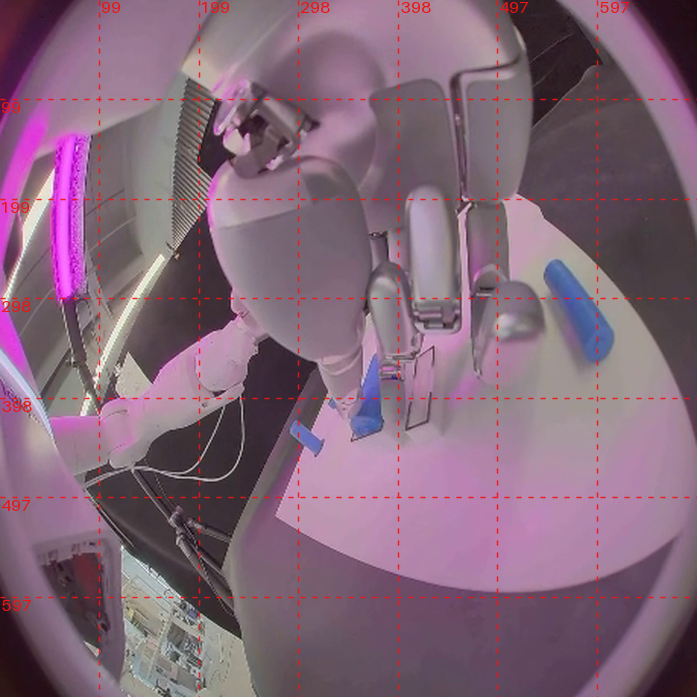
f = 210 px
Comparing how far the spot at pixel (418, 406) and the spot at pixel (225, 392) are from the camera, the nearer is the spot at pixel (418, 406).
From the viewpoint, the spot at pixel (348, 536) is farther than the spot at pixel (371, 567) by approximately 28 mm.
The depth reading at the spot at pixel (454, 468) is 86 mm.
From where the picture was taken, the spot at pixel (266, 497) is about 368 mm away.
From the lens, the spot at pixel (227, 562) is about 371 mm away.
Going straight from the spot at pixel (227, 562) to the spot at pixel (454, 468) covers 621 mm.
